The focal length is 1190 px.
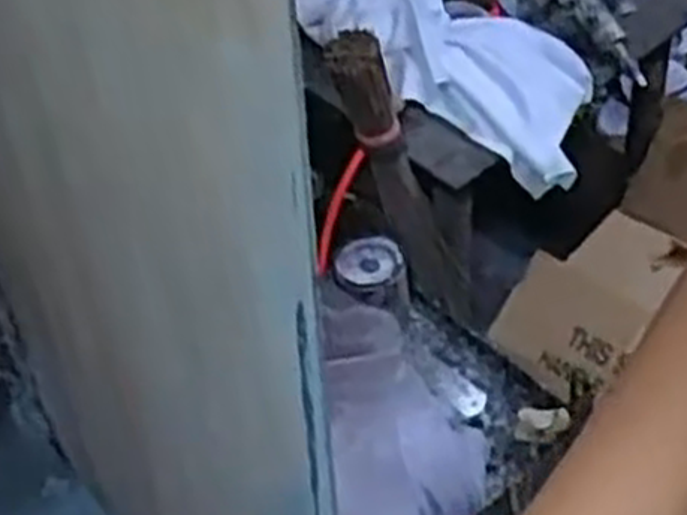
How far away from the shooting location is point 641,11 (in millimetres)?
1321

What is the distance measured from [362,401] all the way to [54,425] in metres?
0.674

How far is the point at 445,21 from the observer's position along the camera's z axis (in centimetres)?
126.7

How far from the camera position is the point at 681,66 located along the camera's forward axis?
5.863 ft

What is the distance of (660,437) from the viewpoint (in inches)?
14.40

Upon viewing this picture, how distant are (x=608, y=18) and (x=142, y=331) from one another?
639 mm

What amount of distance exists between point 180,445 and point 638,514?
73.7cm

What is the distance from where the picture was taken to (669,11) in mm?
1324

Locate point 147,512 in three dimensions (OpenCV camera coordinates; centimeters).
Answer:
(-18.2, 24.1, 118.7)

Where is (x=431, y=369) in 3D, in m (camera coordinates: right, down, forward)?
(0.086, 0.106, 1.149)

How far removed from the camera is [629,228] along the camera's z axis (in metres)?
1.526

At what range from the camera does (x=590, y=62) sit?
1256mm

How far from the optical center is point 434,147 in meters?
1.166

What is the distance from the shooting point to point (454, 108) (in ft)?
3.915

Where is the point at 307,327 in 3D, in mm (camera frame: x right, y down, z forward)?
(-18, 38, 668)
